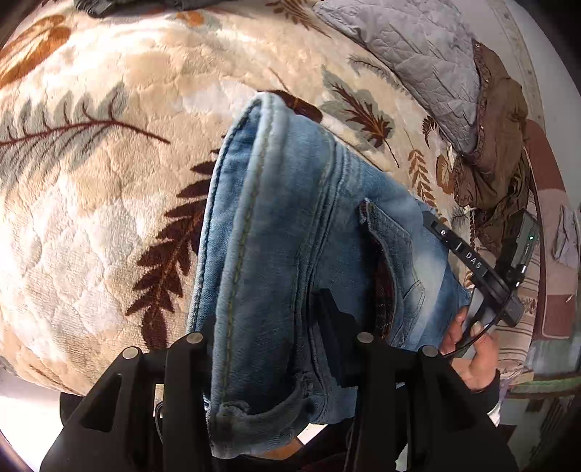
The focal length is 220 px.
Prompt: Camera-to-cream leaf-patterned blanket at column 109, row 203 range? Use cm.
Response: Approximately 9.1 cm.

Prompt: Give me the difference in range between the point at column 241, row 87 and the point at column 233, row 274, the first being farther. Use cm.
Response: Approximately 6.1 cm.

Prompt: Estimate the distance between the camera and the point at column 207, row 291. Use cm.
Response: Approximately 10.9 cm.

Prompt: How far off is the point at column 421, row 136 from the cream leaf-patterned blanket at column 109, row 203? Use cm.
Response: Approximately 49.2 cm.

